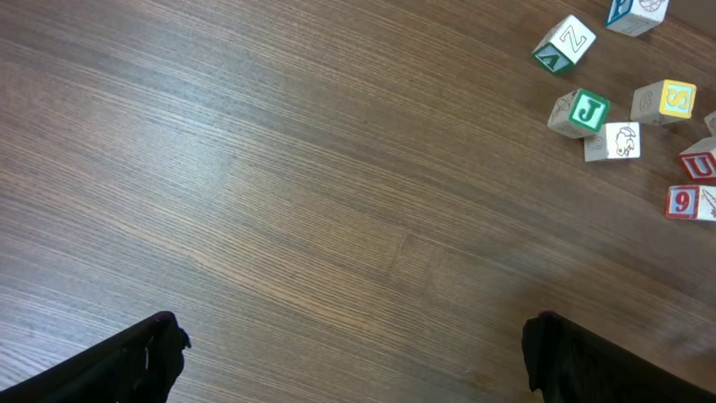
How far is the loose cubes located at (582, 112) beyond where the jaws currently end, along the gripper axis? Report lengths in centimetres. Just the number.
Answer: 23.8
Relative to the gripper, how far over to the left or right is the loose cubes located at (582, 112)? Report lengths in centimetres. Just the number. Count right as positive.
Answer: +19.0
